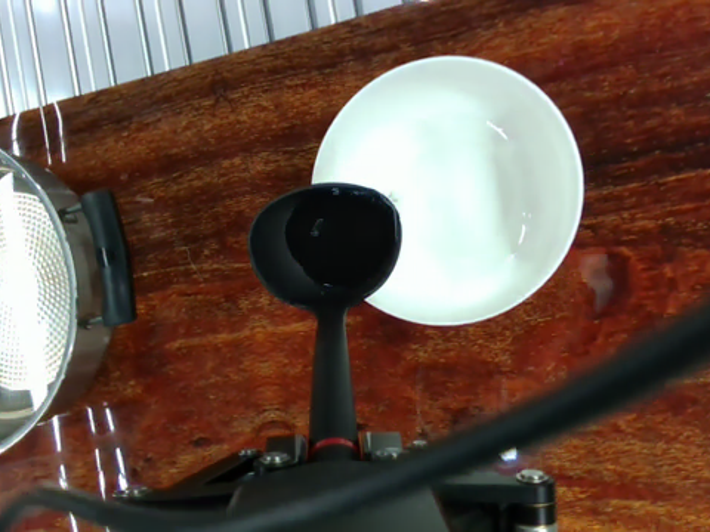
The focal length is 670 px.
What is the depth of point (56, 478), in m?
0.671
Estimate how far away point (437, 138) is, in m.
0.520
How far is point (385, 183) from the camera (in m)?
0.527
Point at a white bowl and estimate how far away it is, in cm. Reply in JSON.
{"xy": [448, 135], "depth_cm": 51.7}
